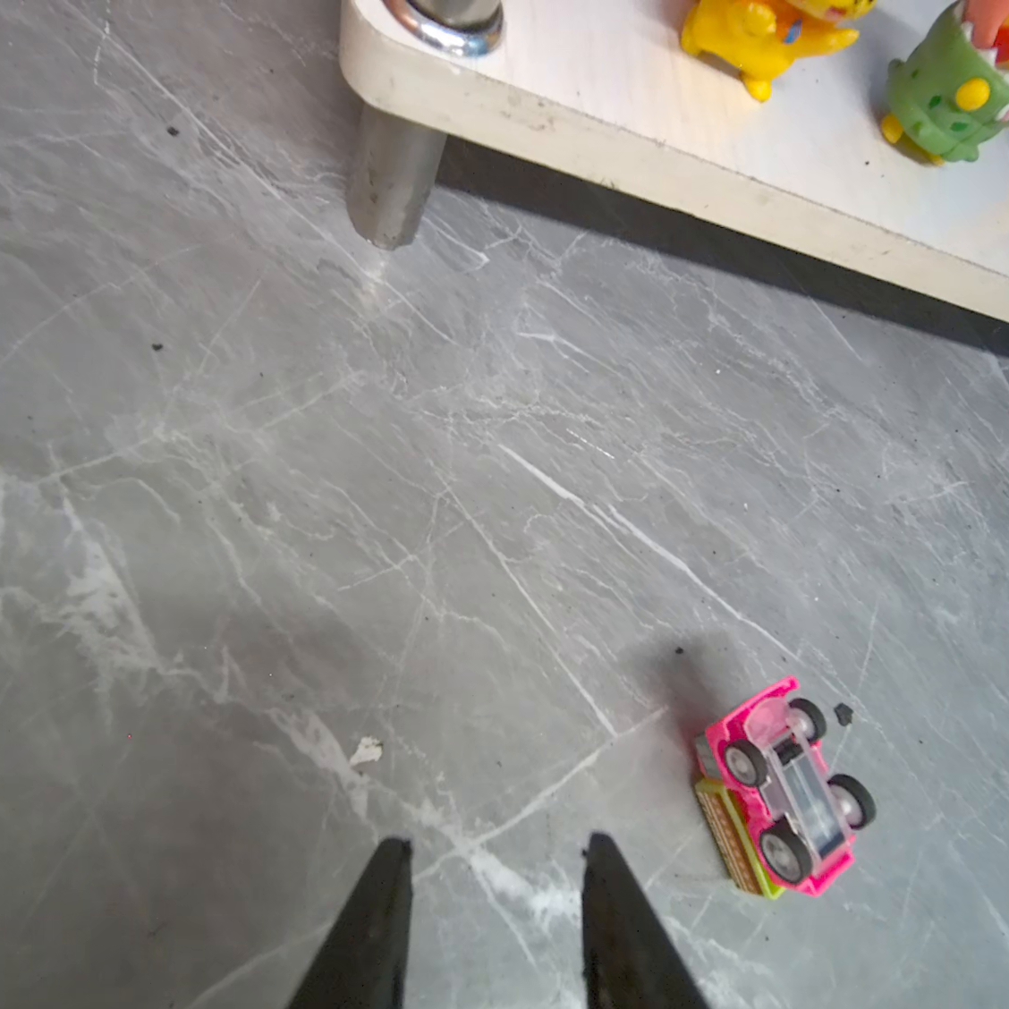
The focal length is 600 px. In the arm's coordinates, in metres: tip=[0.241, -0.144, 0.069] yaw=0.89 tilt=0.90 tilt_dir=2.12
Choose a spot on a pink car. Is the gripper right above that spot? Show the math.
Pink car: at (781, 789)
Spot straight below the gripper: (397, 837)
Error right in the picture ≈ 0.092 m
Error up in the picture ≈ 0.009 m
Picture right, in the arm's axes = (cos(yaw), sin(yaw)) = (cos(0.89), sin(0.89)) = (0.629, 0.777)
Picture up, in the arm's axes = (-sin(yaw), cos(yaw)) = (-0.777, 0.629)
Move = error right × picture right + error up × picture up = 0.092 × (0.629, 0.777) + 0.009 × (-0.777, 0.629) = (0.051, 0.077) m
New position = tip + move = (0.241, -0.144) + (0.051, 0.077) = (0.292, -0.067) m
Length of the move = √(0.051² + 0.077²) = 0.092 m
Lined up (within 0.02 m)? 0.092 ≥ 0.02, so no
